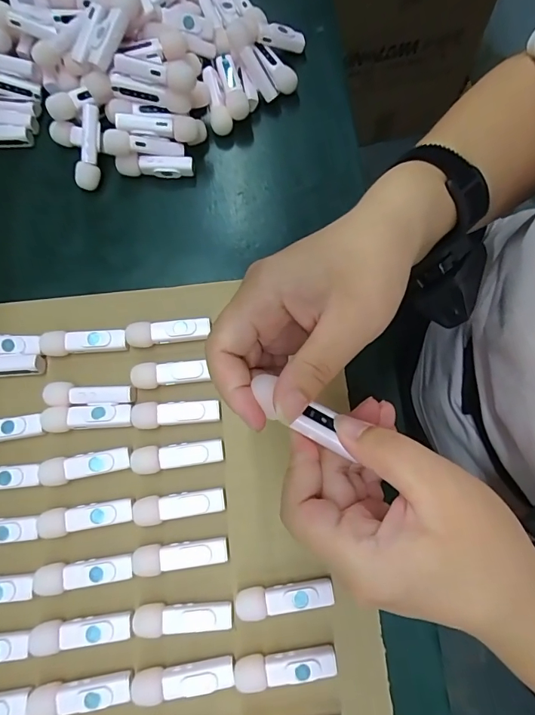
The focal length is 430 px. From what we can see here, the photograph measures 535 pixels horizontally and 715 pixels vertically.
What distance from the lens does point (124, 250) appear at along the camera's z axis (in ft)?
1.19

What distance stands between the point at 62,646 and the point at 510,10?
202.4 cm

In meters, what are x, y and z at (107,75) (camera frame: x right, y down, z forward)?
(-0.130, -0.230, 0.349)

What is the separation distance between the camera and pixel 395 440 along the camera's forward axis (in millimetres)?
184

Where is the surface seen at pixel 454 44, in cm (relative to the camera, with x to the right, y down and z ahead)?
(39.9, -66.7, 90.5)

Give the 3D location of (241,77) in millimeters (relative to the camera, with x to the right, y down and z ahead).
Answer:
(-23, -255, 390)

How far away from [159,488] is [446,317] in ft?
0.75

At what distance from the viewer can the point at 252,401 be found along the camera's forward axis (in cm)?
19.8

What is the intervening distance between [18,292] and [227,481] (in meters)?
0.23

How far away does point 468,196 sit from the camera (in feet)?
0.78

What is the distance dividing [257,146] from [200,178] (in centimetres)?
6.0

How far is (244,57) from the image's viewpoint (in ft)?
1.21

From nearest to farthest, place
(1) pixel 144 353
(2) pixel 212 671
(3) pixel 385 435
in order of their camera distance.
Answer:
(3) pixel 385 435, (2) pixel 212 671, (1) pixel 144 353

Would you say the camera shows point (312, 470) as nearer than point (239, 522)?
Yes

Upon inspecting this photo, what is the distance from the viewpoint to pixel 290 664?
0.27m

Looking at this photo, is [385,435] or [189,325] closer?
[385,435]

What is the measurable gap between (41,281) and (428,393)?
34.8 cm

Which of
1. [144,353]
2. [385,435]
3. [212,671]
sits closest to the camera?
[385,435]

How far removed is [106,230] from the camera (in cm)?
36.6

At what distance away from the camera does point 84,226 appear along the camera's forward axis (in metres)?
0.37

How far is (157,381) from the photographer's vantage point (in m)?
0.32

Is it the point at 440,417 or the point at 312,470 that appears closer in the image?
the point at 312,470

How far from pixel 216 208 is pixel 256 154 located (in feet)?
0.21
